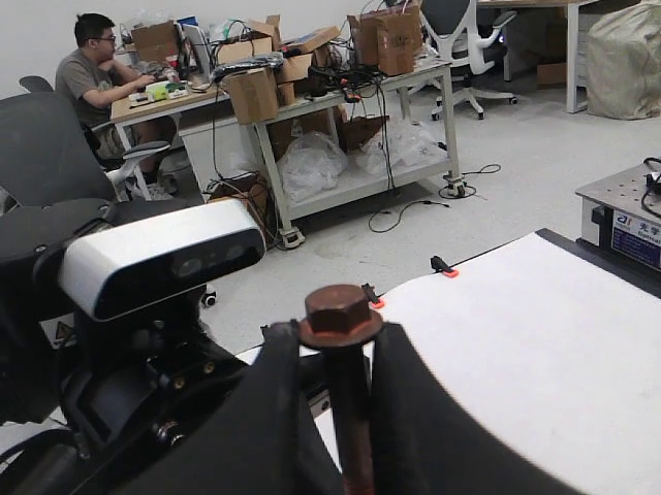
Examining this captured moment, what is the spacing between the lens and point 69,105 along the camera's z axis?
2191mm

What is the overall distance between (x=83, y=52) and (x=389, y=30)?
5.880 feet

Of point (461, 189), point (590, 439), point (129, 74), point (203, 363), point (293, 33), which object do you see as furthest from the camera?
point (293, 33)

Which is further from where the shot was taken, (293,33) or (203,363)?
(293,33)

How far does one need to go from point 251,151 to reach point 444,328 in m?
2.13

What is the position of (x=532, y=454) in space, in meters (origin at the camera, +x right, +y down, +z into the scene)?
(0.189, 0.219, 0.488)

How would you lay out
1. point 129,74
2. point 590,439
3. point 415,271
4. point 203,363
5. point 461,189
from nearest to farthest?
point 203,363
point 590,439
point 415,271
point 461,189
point 129,74

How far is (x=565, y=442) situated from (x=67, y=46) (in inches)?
143.81

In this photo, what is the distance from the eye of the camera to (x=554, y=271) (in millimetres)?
730

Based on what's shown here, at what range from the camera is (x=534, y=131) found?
3142mm

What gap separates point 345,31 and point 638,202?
2644 millimetres

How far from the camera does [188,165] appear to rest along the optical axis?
11.609 ft

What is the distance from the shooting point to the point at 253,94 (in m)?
2.11

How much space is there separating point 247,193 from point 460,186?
1.07 m

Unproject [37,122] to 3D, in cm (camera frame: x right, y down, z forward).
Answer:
(-119.1, -41.5, 204.4)

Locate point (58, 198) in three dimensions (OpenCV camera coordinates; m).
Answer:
(-1.071, -0.105, 1.975)

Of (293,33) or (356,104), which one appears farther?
(293,33)

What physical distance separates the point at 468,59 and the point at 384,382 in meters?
3.76

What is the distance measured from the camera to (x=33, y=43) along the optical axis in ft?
10.51

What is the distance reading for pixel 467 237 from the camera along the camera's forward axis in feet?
7.20

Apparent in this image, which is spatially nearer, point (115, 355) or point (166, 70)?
point (115, 355)

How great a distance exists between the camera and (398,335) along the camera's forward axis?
0.12m

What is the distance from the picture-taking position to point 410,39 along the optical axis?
2356mm
